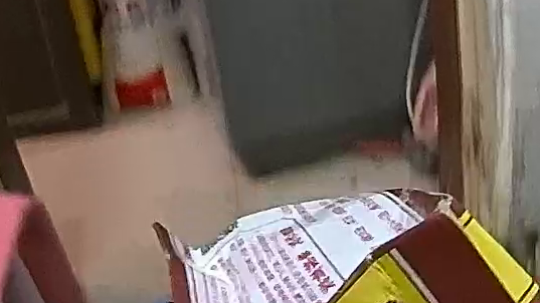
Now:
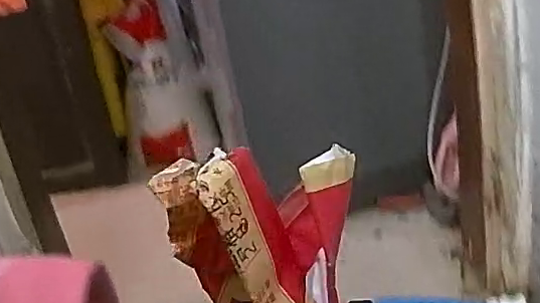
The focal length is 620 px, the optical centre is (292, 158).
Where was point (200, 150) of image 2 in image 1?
[175, 96]
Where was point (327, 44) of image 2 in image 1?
out of view
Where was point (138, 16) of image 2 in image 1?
out of view
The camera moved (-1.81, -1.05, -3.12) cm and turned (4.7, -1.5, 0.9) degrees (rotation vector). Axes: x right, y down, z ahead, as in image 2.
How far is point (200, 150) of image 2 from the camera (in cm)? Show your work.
Same point in image 1: (175, 96)
Lens distortion: small
Without the rotation = (175, 96) rotated by (-4.7, 1.5, -0.9) degrees = (192, 149)
Disparity in x = 192 - 200 = -8 px, too small to triangulate
Depth ~ 160.6 cm
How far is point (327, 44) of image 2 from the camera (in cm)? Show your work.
Same point in image 1: out of view, so can't triangulate
Depth ~ 106.9 cm
